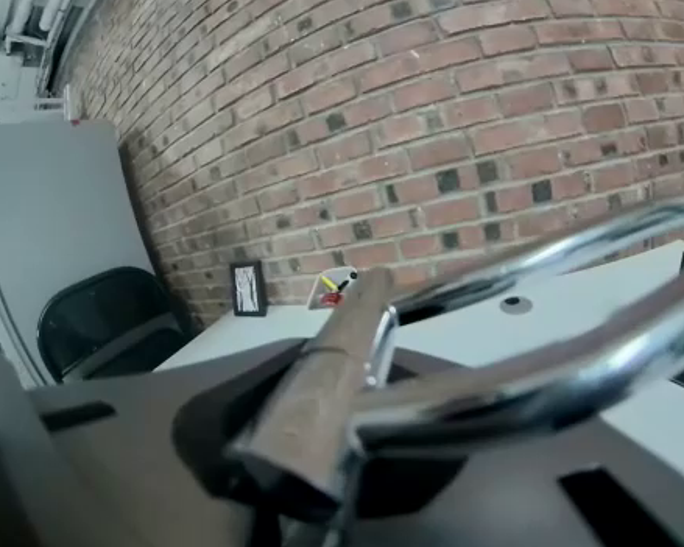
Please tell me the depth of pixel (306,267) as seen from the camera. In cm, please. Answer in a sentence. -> The distance from the camera to pixel (306,267) is 57.8cm.
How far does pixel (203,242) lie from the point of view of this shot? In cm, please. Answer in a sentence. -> The estimated depth of pixel (203,242) from the camera is 66.0cm.
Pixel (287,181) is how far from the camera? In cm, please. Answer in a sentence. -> Along the camera's viewing axis, pixel (287,181) is 49.4cm out.
